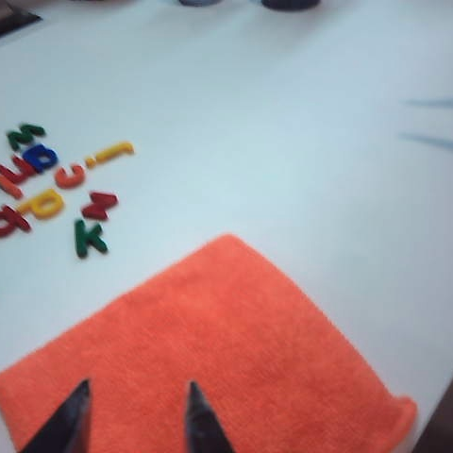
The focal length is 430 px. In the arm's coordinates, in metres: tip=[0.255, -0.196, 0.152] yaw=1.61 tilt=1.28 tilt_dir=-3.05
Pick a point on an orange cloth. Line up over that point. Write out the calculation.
Orange cloth: pixel (214, 364)
Spot straight below the gripper: below the image
Error right in the image ≈ 0.010 m
Error up in the image ≈ 0.060 m
Image right, in the arm's axes = (cos(yaw), sin(yaw)) = (cos(1.61), sin(1.61)) = (-0.039, 0.999)
Image up, in the arm's axes = (-sin(yaw), cos(yaw)) = (-0.999, -0.039)
Move = error right × image right + error up × image up = 0.010 × (-0.039, 0.999) + 0.060 × (-0.999, -0.039) = (-0.060, 0.008) m
Target = tip + move = (0.255, -0.196) + (-0.060, 0.008) = (0.195, -0.188) m
Distance to move = √((-0.060)² + 0.008²) = 0.061 m
Already lined up (within 0.02 m)? 0.061 ≥ 0.02, so no
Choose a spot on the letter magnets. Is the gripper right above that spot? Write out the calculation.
Letter magnets: pixel (46, 204)
Spot straight below the gripper: below the image
Error right in the image ≈ -0.111 m
Error up in the image ≈ 0.198 m
Image right, in the arm's axes = (cos(yaw), sin(yaw)) = (cos(1.61), sin(1.61)) = (-0.039, 0.999)
Image up, in the arm's axes = (-sin(yaw), cos(yaw)) = (-0.999, -0.039)
Move = error right × image right + error up × image up = -0.111 × (-0.039, 0.999) + 0.198 × (-0.999, -0.039) = (-0.193, -0.119) m
Target = tip + move = (0.255, -0.196) + (-0.193, -0.119) = (0.062, -0.315) m
Distance to move = √((-0.193)² + (-0.119)²) = 0.227 m
Lined up (within 0.02 m)? 0.227 ≥ 0.02, so no
